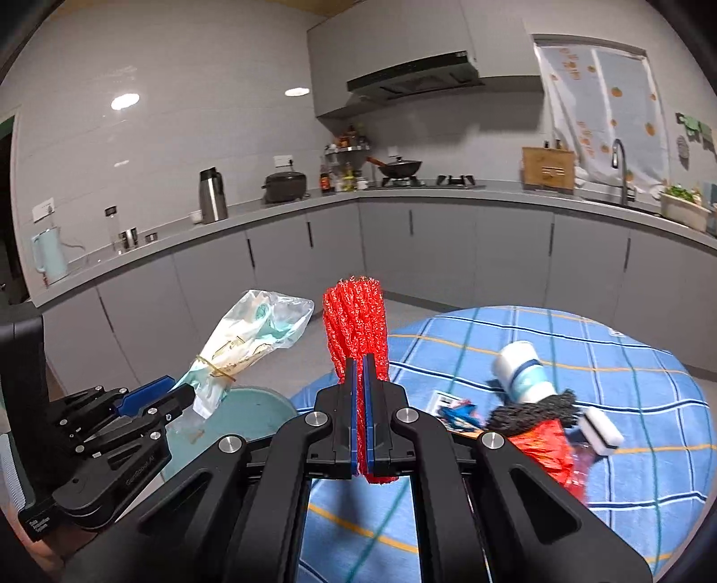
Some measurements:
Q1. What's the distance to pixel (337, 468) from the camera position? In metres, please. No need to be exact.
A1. around 0.07 metres

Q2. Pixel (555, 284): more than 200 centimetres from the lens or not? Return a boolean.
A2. false

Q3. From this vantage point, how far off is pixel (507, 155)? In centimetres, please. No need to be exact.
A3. around 149 centimetres

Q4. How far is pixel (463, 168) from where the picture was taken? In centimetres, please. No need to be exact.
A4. around 174 centimetres

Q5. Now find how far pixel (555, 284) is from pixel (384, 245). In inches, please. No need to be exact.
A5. around 43 inches

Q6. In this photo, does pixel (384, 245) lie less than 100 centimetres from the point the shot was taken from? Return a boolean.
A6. false

